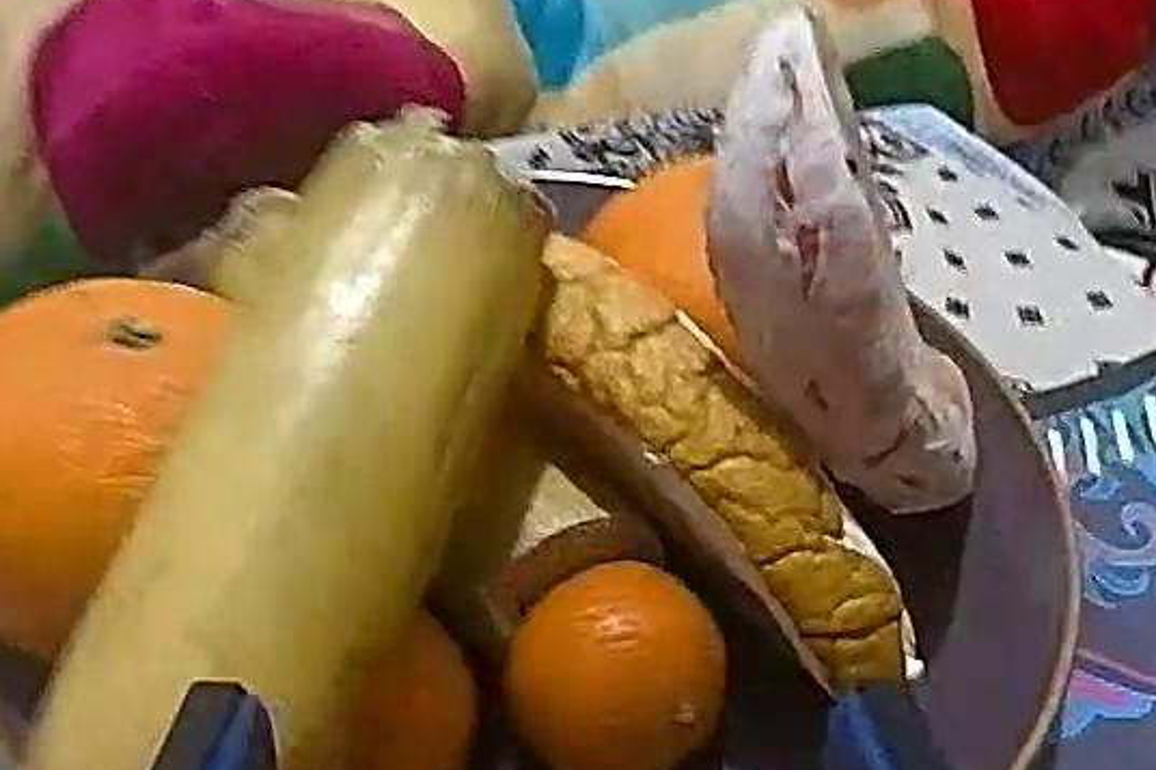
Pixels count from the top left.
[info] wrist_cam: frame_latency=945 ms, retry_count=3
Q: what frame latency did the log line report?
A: the frame latency was 945 ms.
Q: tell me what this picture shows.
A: a close-up of a dark round dish holding oranges, a long pale yellow item, a cracked golden-brown piece and a pale pinkish piece, with gripper tips at the bottom edge.
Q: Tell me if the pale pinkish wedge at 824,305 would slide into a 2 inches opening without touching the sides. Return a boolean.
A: true
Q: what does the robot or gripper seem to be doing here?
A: it seems to be picking up or placing a long yellowish item at a dish of oranges and other things.
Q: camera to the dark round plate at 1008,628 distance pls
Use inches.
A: 8.2
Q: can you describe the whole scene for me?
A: a dark, round dish is filled with orange fruits of different sizes, along with a long shiny yellowish item, a cracked golden-brown wedge and a pale pinkish piece. behind it there's something white with small dark squares, and colourful patterned surfaces in magenta, red, green and blue. two dark gripper tips poke in from the bottom of the frame.
